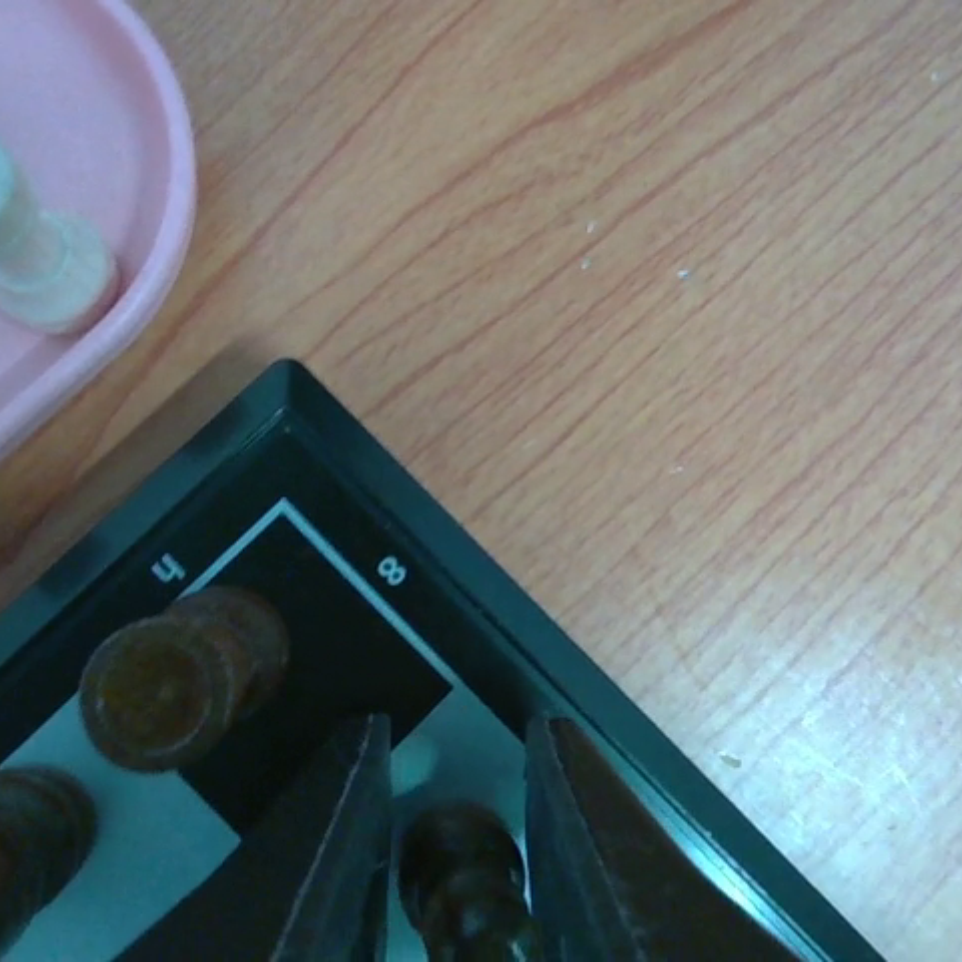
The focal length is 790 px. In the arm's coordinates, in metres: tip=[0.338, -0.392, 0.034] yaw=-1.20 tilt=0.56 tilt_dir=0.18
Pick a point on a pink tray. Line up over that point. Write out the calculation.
Pink tray: pixel (69, 79)
Going straight down, the gripper lands at: (457, 760)
Error right in the picture ≈ -0.057 m
Error up in the picture ≈ 0.097 m
Picture right, in the arm's axes = (cos(yaw), sin(yaw)) = (cos(-1.20), sin(-1.20)) = (0.362, -0.932)
Picture up, in the arm's axes = (-sin(yaw), cos(yaw)) = (0.932, 0.362)
Move = error right * picture right + error up * picture up = -0.057 * (0.362, -0.932) + 0.097 * (0.932, 0.362) = (0.070, 0.088) m
Target = tip + move = (0.338, -0.392) + (0.070, 0.088) = (0.408, -0.304) m
Length of the move = sqrt(0.070^2 + 0.088^2) = 0.112 m
Lined up before moving (within 0.02 m)? 0.112 >= 0.02, so no
